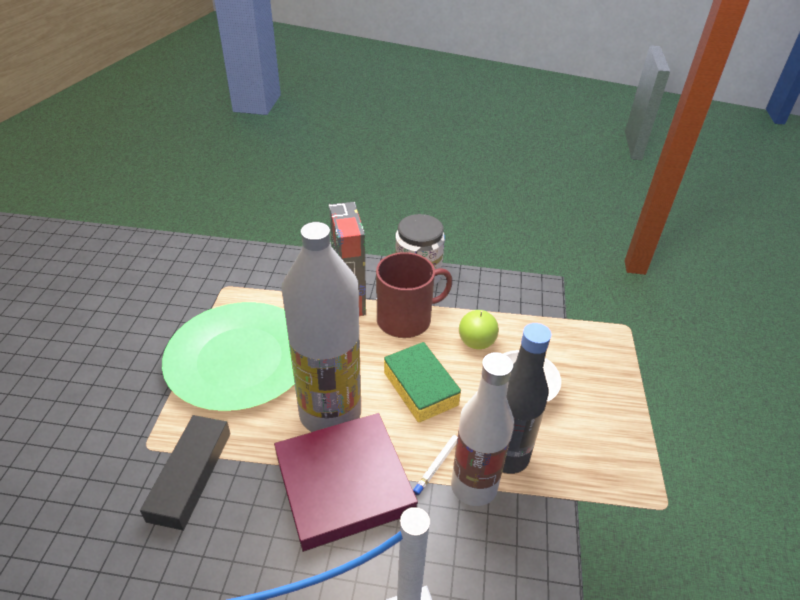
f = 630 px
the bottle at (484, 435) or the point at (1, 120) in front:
bottle at (484, 435)
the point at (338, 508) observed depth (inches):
29.3
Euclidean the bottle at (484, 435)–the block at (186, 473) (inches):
14.5
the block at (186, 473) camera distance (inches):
30.3
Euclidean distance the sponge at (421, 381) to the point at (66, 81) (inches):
123.6
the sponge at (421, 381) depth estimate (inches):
34.7
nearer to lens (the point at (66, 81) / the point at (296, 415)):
point at (296, 415)
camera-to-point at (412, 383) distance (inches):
34.5
